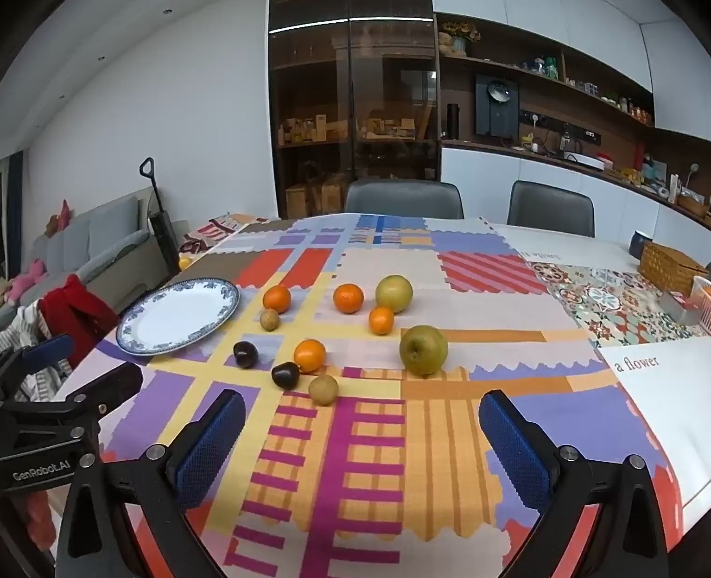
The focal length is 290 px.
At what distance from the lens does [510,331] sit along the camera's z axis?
1.080 ft

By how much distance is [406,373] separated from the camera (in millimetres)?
282

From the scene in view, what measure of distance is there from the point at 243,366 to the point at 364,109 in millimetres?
1436

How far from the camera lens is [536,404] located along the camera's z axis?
224 mm

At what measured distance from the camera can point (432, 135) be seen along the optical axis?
122.3 cm

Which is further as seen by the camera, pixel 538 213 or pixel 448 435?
pixel 538 213

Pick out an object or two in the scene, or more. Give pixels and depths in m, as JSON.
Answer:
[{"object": "patchwork cloth", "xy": [358, 451], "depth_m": 0.205}]

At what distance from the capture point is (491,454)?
7.38 inches

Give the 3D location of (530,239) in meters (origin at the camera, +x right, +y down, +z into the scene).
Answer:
(0.472, -0.140, 0.663)

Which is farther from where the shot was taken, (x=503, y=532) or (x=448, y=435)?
(x=448, y=435)

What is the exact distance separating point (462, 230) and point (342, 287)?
0.47 meters

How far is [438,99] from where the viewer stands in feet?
3.65

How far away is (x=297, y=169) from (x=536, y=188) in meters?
1.20

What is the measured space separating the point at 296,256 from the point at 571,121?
195.0cm

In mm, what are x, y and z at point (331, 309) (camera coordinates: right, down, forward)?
(-33, 29, 392)

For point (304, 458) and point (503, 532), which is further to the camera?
point (304, 458)

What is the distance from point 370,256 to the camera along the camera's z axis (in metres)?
0.56

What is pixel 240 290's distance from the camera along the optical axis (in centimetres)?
45.7
